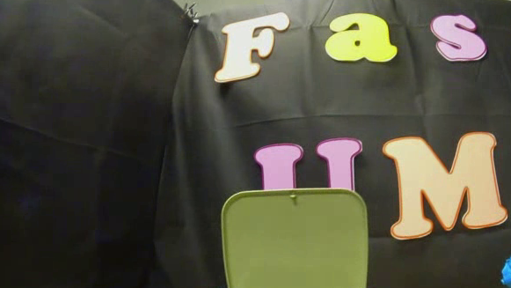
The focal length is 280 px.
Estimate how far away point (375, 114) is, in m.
0.74
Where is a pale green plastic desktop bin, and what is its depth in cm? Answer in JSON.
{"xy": [289, 279], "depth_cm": 34.1}
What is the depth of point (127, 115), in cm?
67.1
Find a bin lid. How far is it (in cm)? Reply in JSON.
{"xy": [294, 229], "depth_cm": 34.2}
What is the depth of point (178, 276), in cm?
81.1
